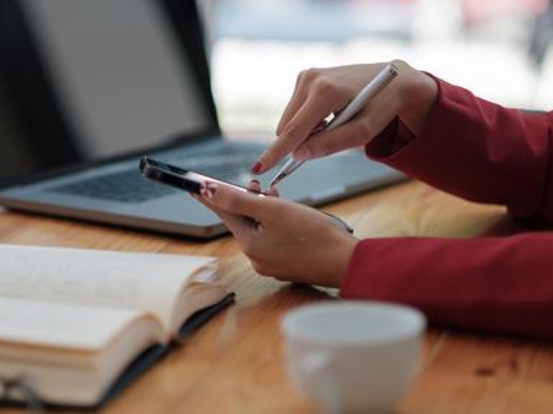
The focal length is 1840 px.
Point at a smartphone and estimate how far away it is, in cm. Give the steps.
Location: (197, 180)
Edges: (139, 165), (351, 227)
Span in pixels = sqrt((351 - 139)^2 + (227 - 165)^2) = 221 px
Real span: about 15.1 cm
Distance = focal length * real span / span in pixels = 1840 * 15.1 / 221 = 125.7 cm
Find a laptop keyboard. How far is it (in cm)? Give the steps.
Location: (154, 190)
Edges: (48, 190), (258, 154)
Span in pixels = sqrt((258 - 48)^2 + (190 - 154)^2) = 213 px
Real span: about 18.8 cm
Distance = focal length * real span / span in pixels = 1840 * 18.8 / 213 = 162.4 cm
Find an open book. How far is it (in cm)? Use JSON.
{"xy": [18, 324], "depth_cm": 111.6}
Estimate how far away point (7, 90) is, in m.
1.61
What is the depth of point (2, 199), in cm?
156.8
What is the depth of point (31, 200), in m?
1.56
